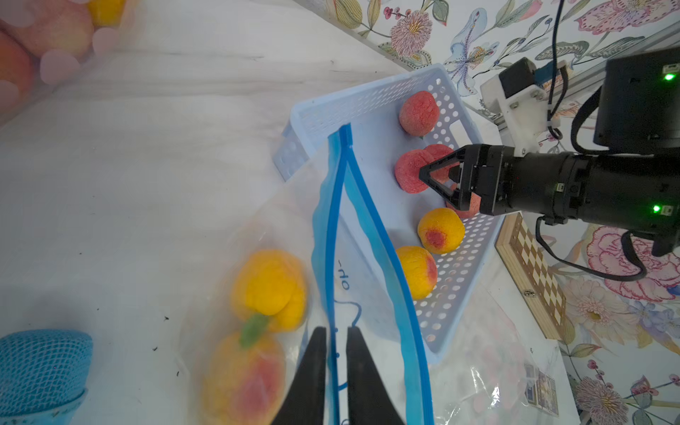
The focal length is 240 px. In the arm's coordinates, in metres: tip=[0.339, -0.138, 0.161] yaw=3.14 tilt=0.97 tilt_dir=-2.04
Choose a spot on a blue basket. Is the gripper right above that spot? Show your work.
Blue basket: pixel (435, 309)
Spot straight below the gripper: (245, 321)
Gap right in the image ≈ 0.194 m
Gap up in the image ≈ 0.007 m
Image right, in the arm's axes = (cos(yaw), sin(yaw)) = (cos(3.14), sin(3.14)) = (-1.000, 0.002)
Image up, in the arm's axes = (-sin(yaw), cos(yaw)) = (-0.002, -1.000)
Move = gap right × image right + gap up × image up = 0.194 × (-1.000, 0.002) + 0.007 × (-0.002, -1.000) = (-0.194, -0.007) m
New position = tip + move = (0.339, -0.138) + (-0.194, -0.007) = (0.145, -0.145) m
Length of the move = √((-0.194)² + (-0.007)²) = 0.194 m
Lined up (within 0.02 m)? 0.194 ≥ 0.02, so no
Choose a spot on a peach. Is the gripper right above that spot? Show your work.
Peach: pixel (62, 30)
Spot straight below the gripper: (245, 321)
Gap right in the image ≈ -0.154 m
Gap up in the image ≈ 0.180 m
Image right, in the arm's axes = (cos(yaw), sin(yaw)) = (cos(3.14), sin(3.14)) = (-1.000, 0.002)
Image up, in the arm's axes = (-sin(yaw), cos(yaw)) = (-0.002, -1.000)
Move = gap right × image right + gap up × image up = -0.154 × (-1.000, 0.002) + 0.180 × (-0.002, -1.000) = (0.154, -0.180) m
New position = tip + move = (0.339, -0.138) + (0.154, -0.180) = (0.493, -0.318) m
Length of the move = √(0.154² + (-0.180)²) = 0.237 m
Lined up (within 0.02 m)? 0.237 ≥ 0.02, so no
